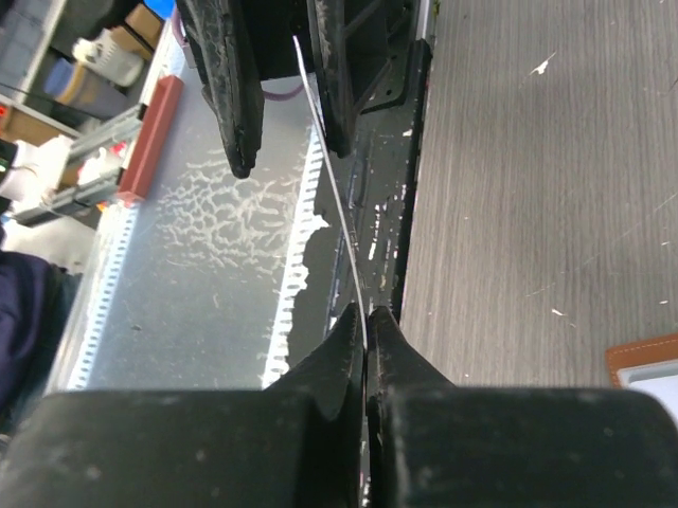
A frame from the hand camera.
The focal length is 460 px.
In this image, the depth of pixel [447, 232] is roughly 34.4 cm.
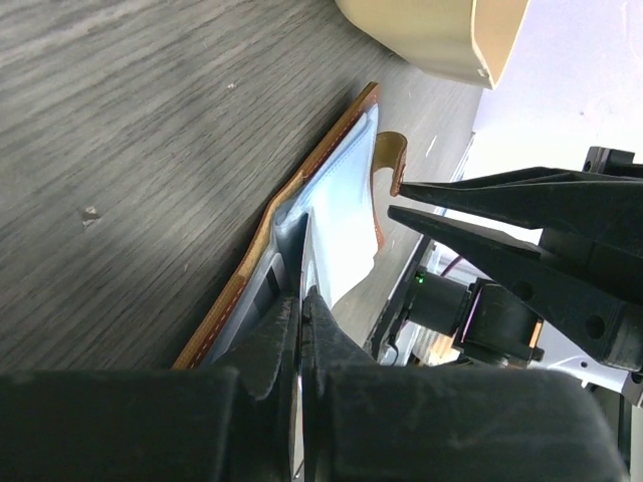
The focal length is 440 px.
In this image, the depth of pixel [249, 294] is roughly 12.9 cm.
